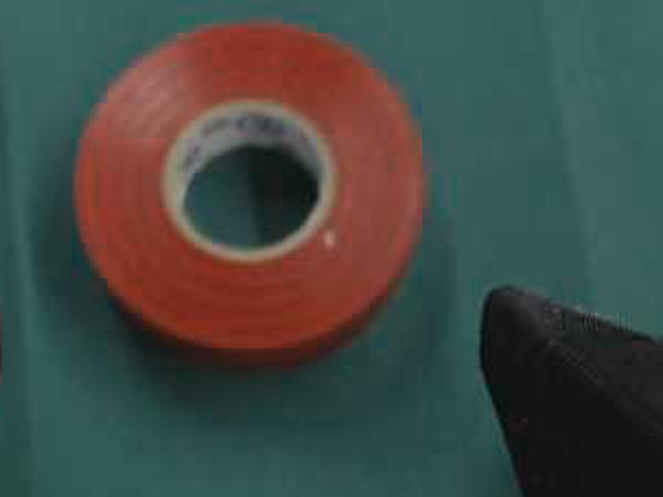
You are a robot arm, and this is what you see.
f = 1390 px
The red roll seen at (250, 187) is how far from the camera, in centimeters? 31.2 cm
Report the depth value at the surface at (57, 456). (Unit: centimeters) 29.0 cm
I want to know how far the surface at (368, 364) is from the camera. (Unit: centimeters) 30.0 cm
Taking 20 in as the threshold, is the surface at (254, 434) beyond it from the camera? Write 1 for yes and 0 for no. 0
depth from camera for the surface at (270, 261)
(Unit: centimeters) 28.7 cm
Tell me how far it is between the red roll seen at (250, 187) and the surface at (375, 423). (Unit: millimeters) 60 mm
